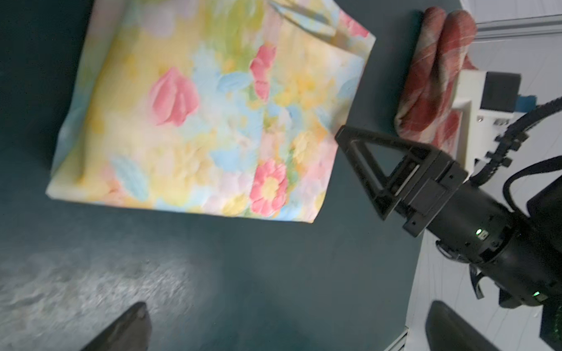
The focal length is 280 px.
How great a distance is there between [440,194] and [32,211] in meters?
0.253

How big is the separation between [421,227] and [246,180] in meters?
0.139

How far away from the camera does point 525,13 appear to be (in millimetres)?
552

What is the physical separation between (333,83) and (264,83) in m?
0.075

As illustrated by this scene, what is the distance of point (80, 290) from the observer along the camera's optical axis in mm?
168

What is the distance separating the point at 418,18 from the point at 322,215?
0.327m

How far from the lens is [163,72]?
0.146 meters

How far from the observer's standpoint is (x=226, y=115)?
0.183 metres

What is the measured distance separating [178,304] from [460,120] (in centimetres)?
27.8

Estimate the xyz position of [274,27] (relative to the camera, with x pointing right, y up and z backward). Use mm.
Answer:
(-5, 102, -201)

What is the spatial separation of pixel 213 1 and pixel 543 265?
288mm

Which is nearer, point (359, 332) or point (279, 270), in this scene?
point (279, 270)

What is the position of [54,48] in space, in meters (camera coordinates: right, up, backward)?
(-0.110, 0.058, -0.137)

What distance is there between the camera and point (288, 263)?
1.002 ft

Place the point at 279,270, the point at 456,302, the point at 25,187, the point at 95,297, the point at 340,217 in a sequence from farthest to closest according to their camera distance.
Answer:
the point at 456,302 > the point at 340,217 > the point at 279,270 > the point at 95,297 > the point at 25,187

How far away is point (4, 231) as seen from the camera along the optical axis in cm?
13.9

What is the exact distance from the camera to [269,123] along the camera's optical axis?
212 mm

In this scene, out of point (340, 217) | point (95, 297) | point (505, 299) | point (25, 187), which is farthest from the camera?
point (340, 217)

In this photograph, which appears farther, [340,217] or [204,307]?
[340,217]

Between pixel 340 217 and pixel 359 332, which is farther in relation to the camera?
pixel 359 332

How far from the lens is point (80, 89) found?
145 mm

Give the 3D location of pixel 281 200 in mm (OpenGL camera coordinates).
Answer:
(1, -20, -238)

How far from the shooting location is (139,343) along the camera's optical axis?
92 mm
